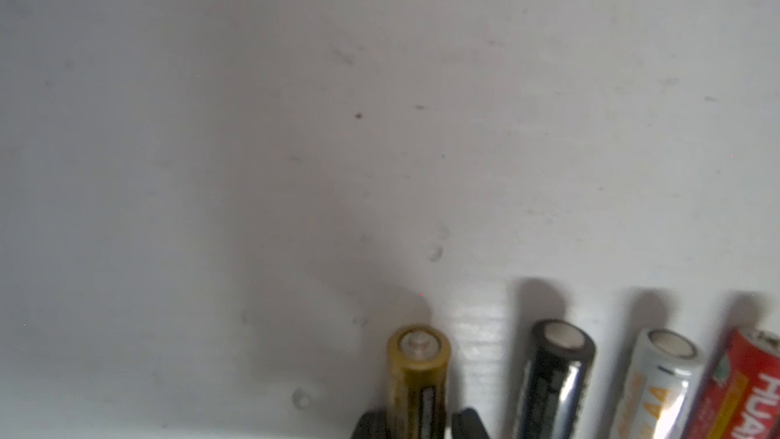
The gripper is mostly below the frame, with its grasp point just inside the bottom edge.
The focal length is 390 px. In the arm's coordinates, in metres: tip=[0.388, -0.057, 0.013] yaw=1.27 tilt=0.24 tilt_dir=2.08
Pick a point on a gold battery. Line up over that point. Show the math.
Gold battery: at (418, 405)
Spot straight below the gripper: (423, 425)
Gap right in the image ~ -0.003 m
Gap up in the image ~ 0.016 m
Image right, in the arm's axes = (cos(yaw), sin(yaw)) = (cos(1.27), sin(1.27)) = (0.296, 0.955)
Image up, in the arm's axes = (-sin(yaw), cos(yaw)) = (-0.955, 0.296)
Move = gap right * image right + gap up * image up = -0.003 * (0.296, 0.955) + 0.016 * (-0.955, 0.296) = (-0.016, 0.002) m
New position = tip + move = (0.388, -0.057) + (-0.016, 0.002) = (0.372, -0.055) m
Length of the move = sqrt((-0.016)**2 + 0.002**2) = 0.016 m
Lined up to begin with (within 0.02 m)? 0.016 < 0.02, so yes
